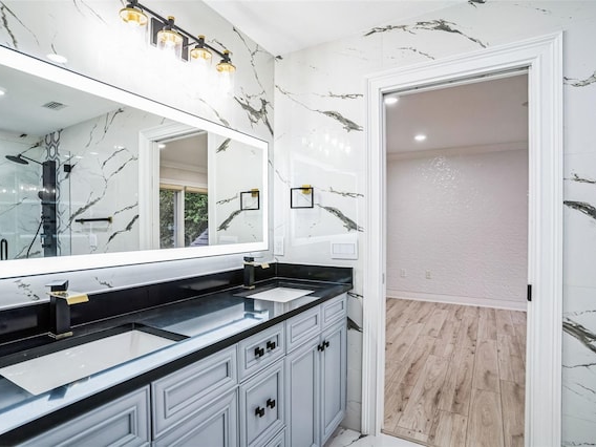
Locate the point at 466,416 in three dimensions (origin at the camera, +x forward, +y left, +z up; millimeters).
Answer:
(2302, -1127, -1290)

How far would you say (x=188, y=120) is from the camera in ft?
5.96

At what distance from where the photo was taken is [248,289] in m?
2.07

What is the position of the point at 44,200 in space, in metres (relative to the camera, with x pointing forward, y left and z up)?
(1.24, 0.94, 0.08)

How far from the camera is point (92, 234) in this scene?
1.38 m

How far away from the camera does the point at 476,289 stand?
5.23 meters

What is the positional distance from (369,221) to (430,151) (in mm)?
3906

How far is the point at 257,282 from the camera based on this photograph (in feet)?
7.43

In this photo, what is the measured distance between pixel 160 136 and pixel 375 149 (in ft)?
4.16

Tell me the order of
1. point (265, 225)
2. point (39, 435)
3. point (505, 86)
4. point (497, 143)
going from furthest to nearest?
1. point (497, 143)
2. point (505, 86)
3. point (265, 225)
4. point (39, 435)

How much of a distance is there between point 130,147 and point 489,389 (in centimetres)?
298

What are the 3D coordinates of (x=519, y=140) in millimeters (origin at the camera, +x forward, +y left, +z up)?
(4881, -3139, 1179)

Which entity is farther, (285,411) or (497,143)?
(497,143)

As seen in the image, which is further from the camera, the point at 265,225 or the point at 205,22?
the point at 265,225

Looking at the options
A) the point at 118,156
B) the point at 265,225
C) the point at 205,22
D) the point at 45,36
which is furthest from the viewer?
the point at 265,225

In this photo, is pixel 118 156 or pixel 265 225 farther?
pixel 265 225

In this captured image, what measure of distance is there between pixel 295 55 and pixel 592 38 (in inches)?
65.7

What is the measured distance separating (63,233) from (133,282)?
0.37m

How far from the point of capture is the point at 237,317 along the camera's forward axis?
1422 mm

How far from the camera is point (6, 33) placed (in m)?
1.12

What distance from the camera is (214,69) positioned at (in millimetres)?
1969

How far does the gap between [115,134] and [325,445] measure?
204cm

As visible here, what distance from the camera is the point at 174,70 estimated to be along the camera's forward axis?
1.72 metres
